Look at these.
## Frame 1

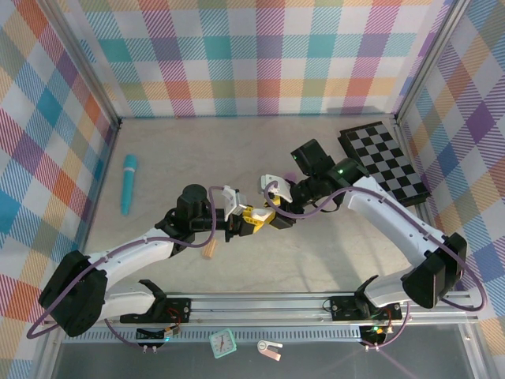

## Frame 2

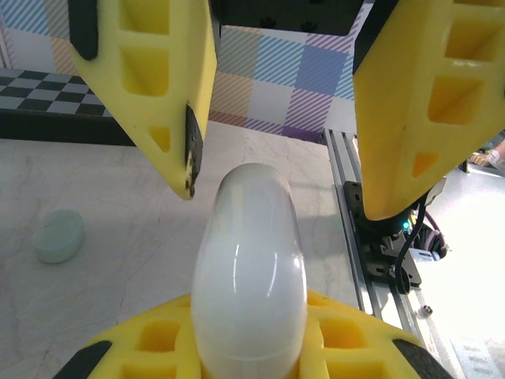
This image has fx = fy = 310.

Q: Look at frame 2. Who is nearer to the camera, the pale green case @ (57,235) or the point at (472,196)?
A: That's the pale green case @ (57,235).
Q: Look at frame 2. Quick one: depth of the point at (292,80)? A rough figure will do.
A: I'd say 26 inches.
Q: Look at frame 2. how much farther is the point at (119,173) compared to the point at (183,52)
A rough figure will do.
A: About 15 inches further away.
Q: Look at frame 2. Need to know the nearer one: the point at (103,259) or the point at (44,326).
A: That's the point at (44,326).
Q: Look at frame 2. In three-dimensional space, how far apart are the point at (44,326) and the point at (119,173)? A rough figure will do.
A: Roughly 9 inches in a straight line.
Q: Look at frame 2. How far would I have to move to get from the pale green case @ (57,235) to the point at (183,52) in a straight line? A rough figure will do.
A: Around 12 inches.
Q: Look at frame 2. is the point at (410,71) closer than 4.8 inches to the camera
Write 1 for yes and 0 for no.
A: 1
